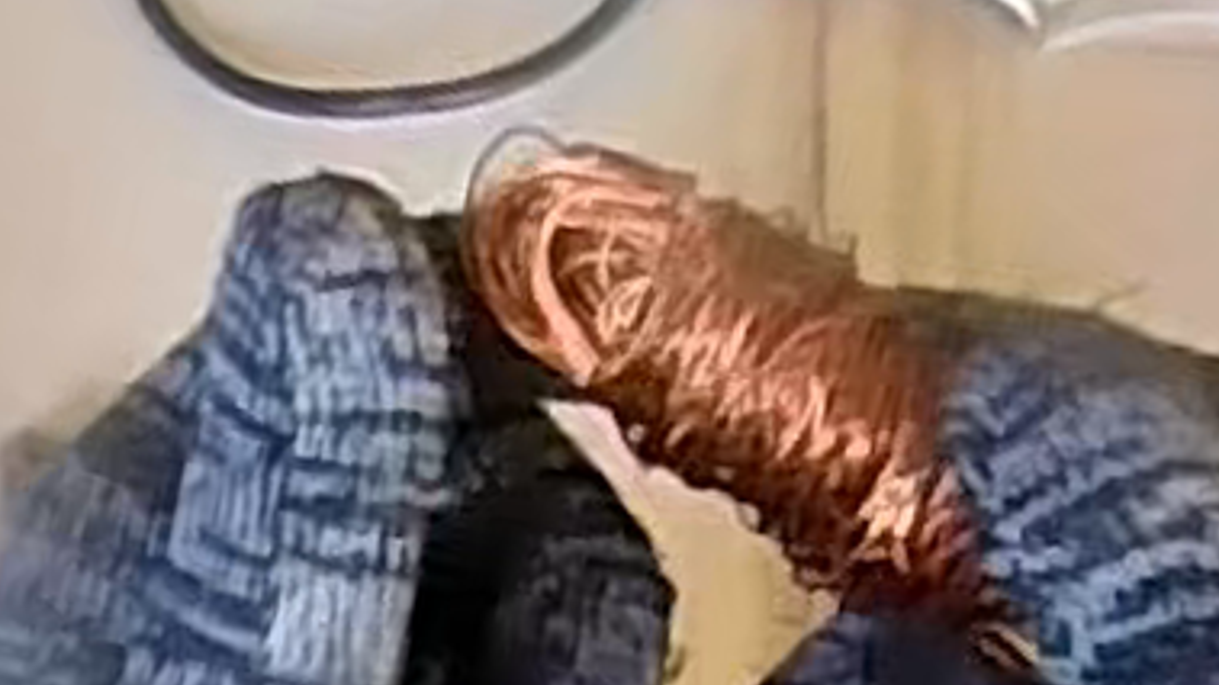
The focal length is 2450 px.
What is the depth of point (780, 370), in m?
0.237
